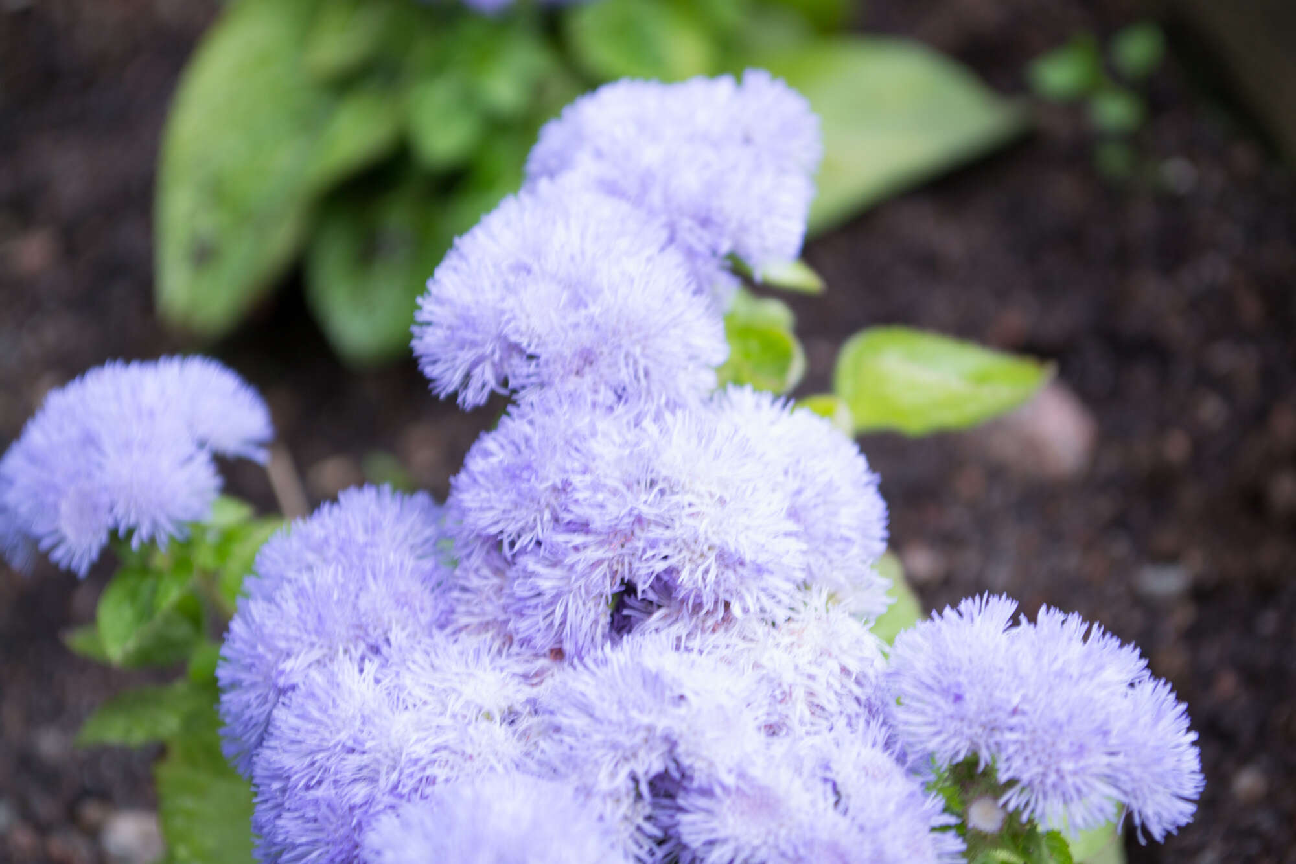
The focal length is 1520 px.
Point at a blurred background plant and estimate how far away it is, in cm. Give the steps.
Pixel: (1104, 87)
Endpoints: (1092, 34), (1116, 178)
Size in pixels = √((1116 − 1092)² + (178 − 34)²) = 146 px
Actual size ≈ 2.9 cm
Distance = focal length × actual size ÷ size in pixels = 1520 × 2.9 ÷ 146 = 30.2 cm
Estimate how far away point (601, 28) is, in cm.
26.9
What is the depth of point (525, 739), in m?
0.144
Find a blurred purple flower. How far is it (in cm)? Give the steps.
Pixel: (1047, 715)
Endpoints: (897, 642), (1200, 790)
Size in pixels = √((1200 − 897)² + (790 − 642)²) = 337 px
Actual size ≈ 3.0 cm
Distance = focal length × actual size ÷ size in pixels = 1520 × 3.0 ÷ 337 = 13.5 cm
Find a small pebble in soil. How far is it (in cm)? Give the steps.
Pixel: (1042, 436)
Endpoints: (972, 446), (1096, 427)
Size in pixels = √((1096 − 972)² + (446 − 427)²) = 125 px
Actual size ≈ 2.1 cm
Distance = focal length × actual size ÷ size in pixels = 1520 × 2.1 ÷ 125 = 25.5 cm
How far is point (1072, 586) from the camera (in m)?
0.238
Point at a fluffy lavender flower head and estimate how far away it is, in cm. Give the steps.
Pixel: (621, 520)
Endpoints: (450, 515), (797, 531)
Size in pixels = √((797 − 450)² + (531 − 515)²) = 347 px
Actual size ≈ 3.4 cm
Distance = focal length × actual size ÷ size in pixels = 1520 × 3.4 ÷ 347 = 14.9 cm
